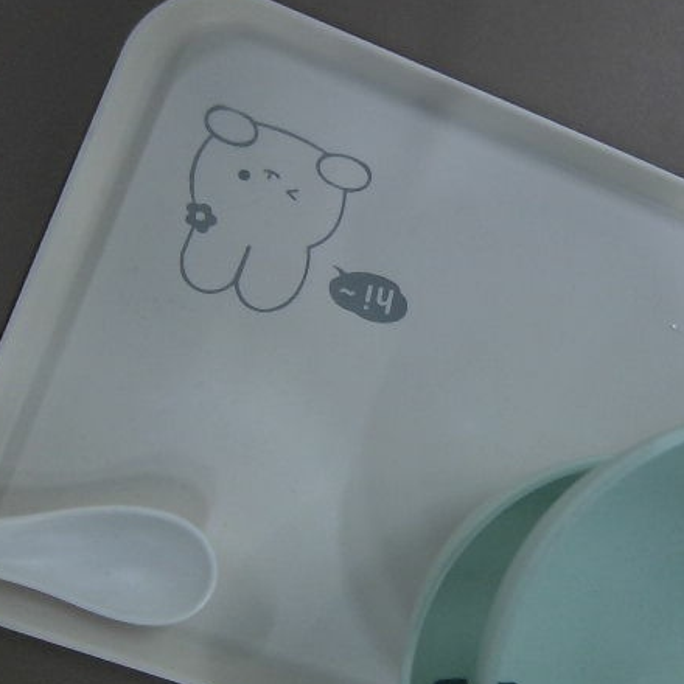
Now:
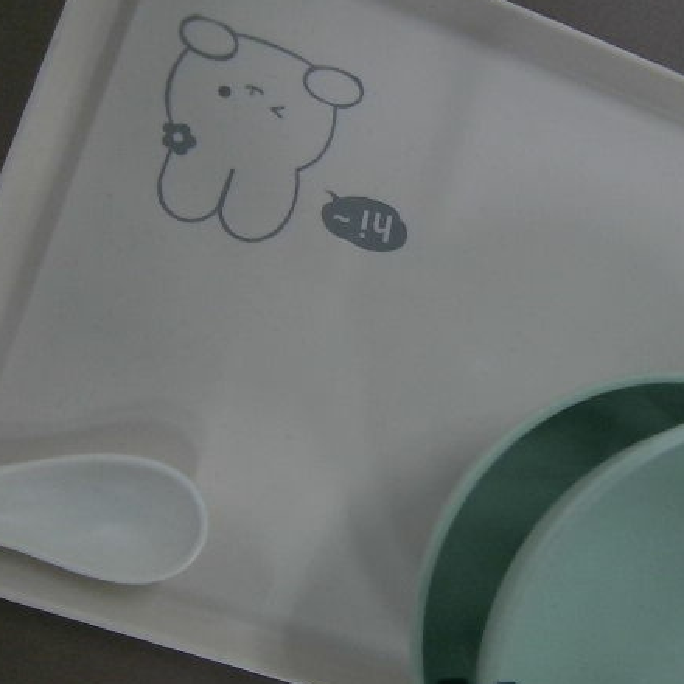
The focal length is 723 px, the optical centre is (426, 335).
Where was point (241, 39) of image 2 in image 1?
[261, 128]
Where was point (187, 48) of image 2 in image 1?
[211, 135]
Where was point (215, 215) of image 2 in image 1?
[232, 287]
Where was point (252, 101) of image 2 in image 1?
[269, 184]
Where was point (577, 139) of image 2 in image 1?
[565, 223]
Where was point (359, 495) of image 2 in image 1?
[356, 546]
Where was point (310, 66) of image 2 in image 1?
[323, 153]
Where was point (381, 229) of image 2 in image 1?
[384, 302]
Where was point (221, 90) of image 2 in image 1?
[241, 174]
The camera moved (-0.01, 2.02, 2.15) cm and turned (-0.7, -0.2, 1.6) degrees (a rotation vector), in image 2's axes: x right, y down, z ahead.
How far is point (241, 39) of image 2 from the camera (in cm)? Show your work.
In image 1: (261, 128)
Lens distortion: small
Without the rotation = (261, 128) rotated by (0.7, 0.2, -1.6) degrees = (257, 123)
Parallax in y = 123 − 39 = 84 px
Pixels from centre = 123 − 335 = -212 px
Depth = (focal length × move down − pixels from centre × move ahead) / parallax = (723 × 2.02 − (-212) × 2.15) / 84 = (1460.46 − (-455.8)) / 84 = 1916.26 / 84 = 22.8 cm
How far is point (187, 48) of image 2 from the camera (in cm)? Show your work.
In image 1: (211, 135)
Lens distortion: small
Without the rotation = (211, 135) rotated by (0.7, 0.2, -1.6) degrees = (207, 132)
Parallax in y = 132 − 48 = 84 px
Pixels from centre = 132 − 335 = -203 px
Depth = (focal length × move down − pixels from centre × move ahead) / parallax = (723 × 2.02 − (-203) × 2.15) / 84 = (1460.46 − (-436.45)) / 84 = 1896.91 / 84 = 22.6 cm
